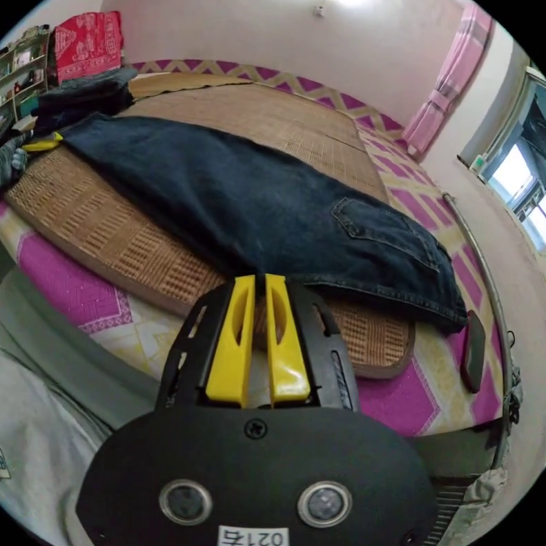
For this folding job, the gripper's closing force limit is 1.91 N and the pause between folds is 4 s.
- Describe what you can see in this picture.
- A gripper with yellow fingers is held at the edge of a pair of dark jeans spread across a bed, with a pink curtain and a window to the right and more clothes piled at the left.
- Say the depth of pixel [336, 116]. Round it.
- 111cm.
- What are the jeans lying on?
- The jeans are lying on a brown woven mat on top of the bed.
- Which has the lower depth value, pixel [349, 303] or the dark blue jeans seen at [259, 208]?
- Pixel [349, 303].
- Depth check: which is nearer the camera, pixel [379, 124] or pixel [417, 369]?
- Pixel [417, 369].
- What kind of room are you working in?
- It looks like a bedroom with pale walls and a window on the right.
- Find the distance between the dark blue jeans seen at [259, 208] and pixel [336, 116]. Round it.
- 145cm.
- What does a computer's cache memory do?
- It keeps frequently used data close to the processor so that it can be reached faster.
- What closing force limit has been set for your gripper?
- 1.91 N
